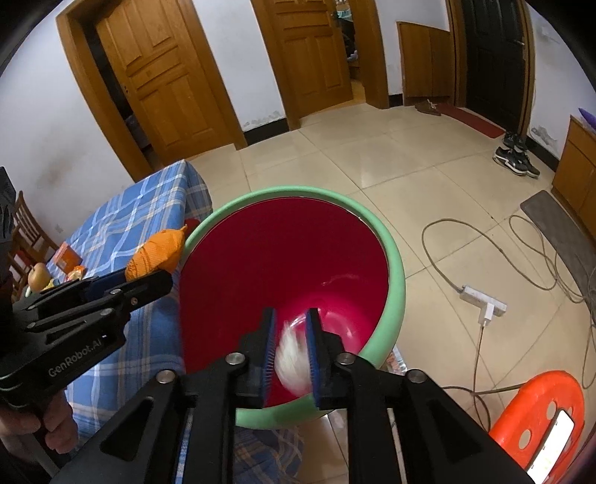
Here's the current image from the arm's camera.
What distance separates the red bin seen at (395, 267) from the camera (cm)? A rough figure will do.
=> The camera is 15 centimetres from the red bin seen at (395, 267).
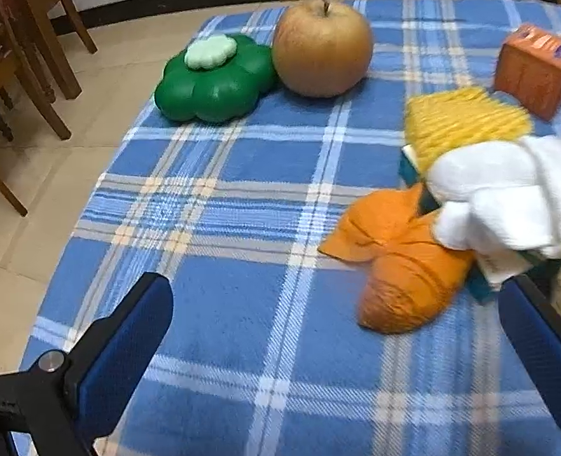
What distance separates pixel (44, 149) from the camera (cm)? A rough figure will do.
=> The camera is 128 centimetres from pixel (44, 149).
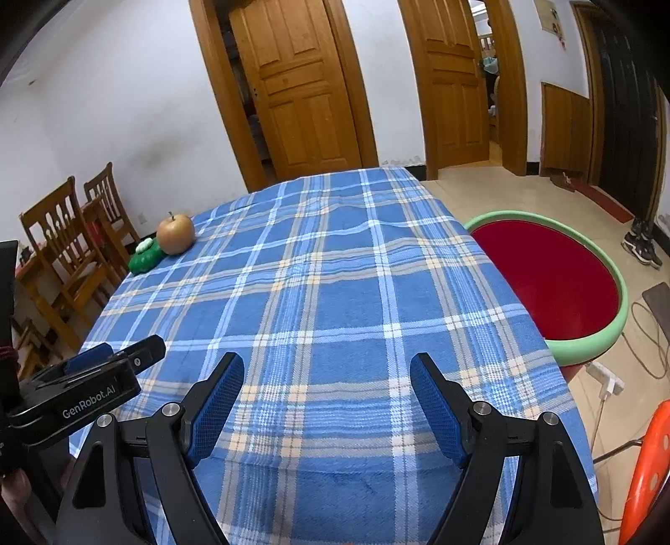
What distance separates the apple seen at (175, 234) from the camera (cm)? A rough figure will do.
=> The camera is 35 centimetres from the apple seen at (175, 234).
